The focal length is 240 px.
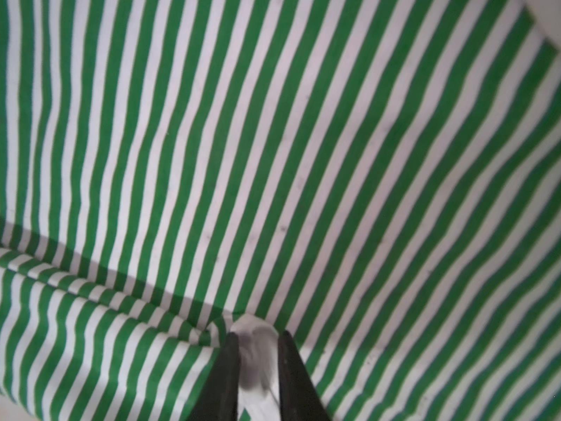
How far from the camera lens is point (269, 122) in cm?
9.0

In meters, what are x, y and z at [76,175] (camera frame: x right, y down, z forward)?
(-0.091, -0.014, 0.096)

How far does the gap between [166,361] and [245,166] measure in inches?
3.39

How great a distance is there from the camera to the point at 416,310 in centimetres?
10.4

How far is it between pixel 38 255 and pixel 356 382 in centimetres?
16.4

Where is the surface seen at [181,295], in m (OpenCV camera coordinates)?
(-0.047, 0.038, 0.108)

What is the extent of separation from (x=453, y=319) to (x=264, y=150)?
0.10 metres

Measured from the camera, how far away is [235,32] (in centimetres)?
8.3

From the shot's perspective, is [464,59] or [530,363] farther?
[530,363]

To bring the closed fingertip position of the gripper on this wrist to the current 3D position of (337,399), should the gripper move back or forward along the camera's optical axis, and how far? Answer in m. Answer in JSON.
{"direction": "forward", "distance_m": 0.022}

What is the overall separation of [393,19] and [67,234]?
156mm

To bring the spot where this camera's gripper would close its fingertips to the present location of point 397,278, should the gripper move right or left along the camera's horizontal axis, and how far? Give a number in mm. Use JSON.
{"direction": "right", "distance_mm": 58}

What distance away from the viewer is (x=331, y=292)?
104mm

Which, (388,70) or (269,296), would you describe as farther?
(269,296)

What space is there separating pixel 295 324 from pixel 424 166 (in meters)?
0.08

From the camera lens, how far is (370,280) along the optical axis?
102mm

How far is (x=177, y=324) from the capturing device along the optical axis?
10.8 cm

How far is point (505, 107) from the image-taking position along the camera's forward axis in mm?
86

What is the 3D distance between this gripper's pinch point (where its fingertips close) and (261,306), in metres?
0.02

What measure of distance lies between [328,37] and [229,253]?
8.5 cm

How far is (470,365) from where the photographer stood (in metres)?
0.11

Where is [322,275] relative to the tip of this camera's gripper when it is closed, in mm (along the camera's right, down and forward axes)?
(28, -24, 9)

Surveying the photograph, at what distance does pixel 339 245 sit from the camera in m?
0.10

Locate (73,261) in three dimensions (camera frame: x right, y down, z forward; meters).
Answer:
(-0.102, 0.023, 0.106)

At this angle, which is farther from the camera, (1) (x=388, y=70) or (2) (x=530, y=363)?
(2) (x=530, y=363)
